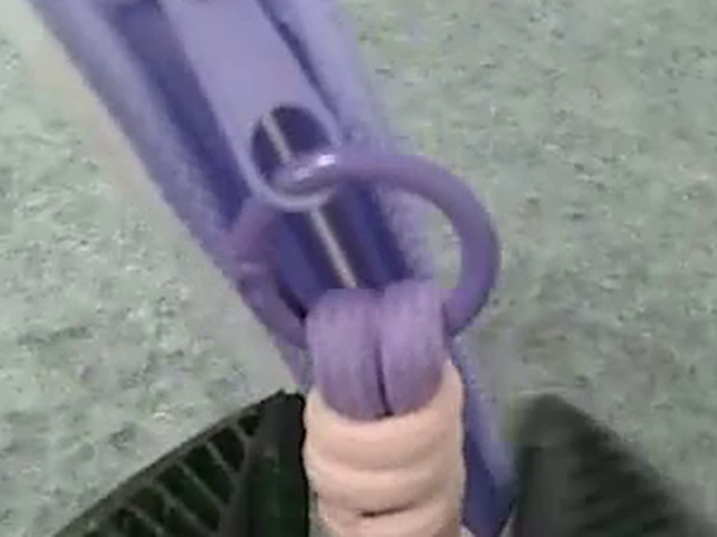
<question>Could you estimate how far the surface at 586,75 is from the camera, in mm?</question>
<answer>390</answer>
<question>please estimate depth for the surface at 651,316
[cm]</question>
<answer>31.0</answer>
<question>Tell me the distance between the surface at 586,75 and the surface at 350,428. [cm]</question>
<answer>31.7</answer>
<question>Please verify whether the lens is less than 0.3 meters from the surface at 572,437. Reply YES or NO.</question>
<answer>YES</answer>
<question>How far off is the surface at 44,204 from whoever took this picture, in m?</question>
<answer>0.359</answer>
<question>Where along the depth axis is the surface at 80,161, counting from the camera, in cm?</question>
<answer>37.2</answer>
